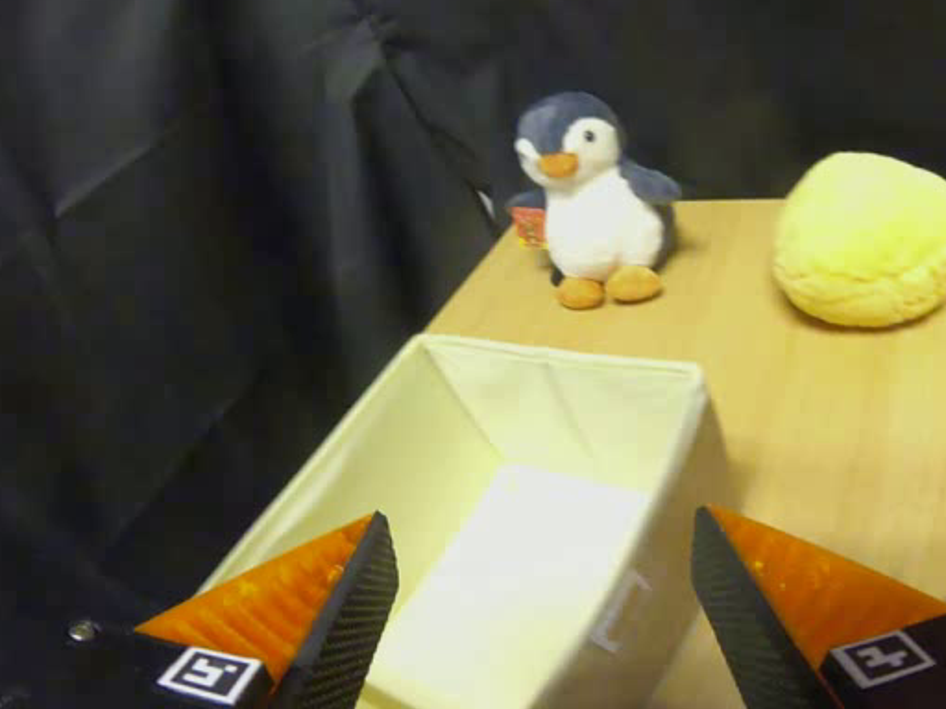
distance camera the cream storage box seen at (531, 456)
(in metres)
From the viewpoint of this photo, the cream storage box seen at (531, 456) is 0.445 metres away.
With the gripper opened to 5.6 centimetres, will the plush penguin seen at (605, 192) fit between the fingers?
No.
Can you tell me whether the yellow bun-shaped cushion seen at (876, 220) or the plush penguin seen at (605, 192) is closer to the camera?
Of the yellow bun-shaped cushion seen at (876, 220) and the plush penguin seen at (605, 192), the shallower in depth is the yellow bun-shaped cushion.
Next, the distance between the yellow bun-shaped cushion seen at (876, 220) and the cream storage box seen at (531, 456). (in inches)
Measured point to point, the yellow bun-shaped cushion seen at (876, 220) and the cream storage box seen at (531, 456) are 13.2 inches apart.
